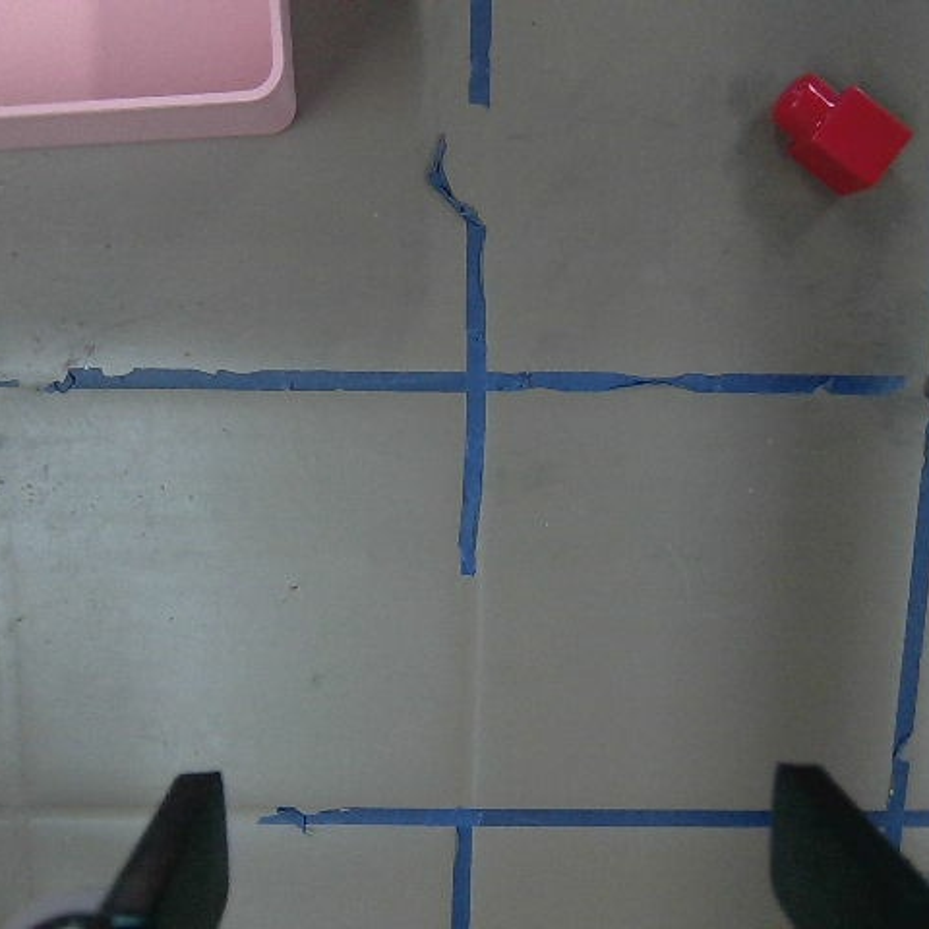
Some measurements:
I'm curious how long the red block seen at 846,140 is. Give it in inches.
My estimate is 2.3 in.
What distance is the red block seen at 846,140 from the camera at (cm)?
41.0 cm or so.
